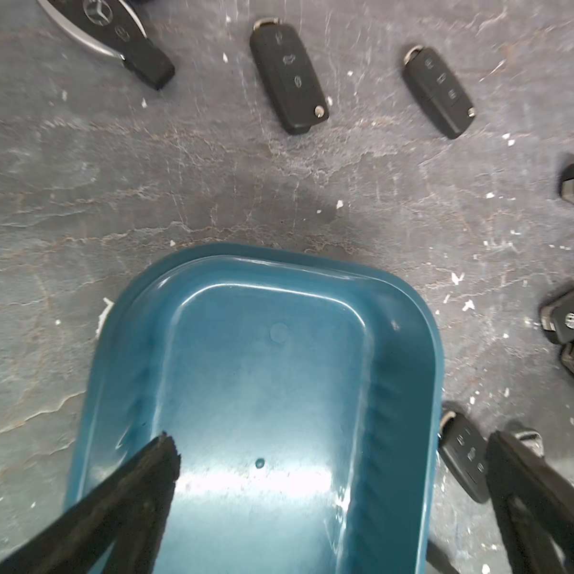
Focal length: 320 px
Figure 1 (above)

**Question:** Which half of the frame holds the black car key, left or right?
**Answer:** Right

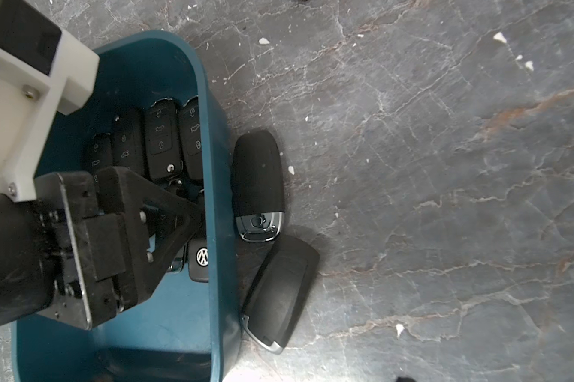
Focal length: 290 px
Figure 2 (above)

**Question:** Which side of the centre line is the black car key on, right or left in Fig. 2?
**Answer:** Left

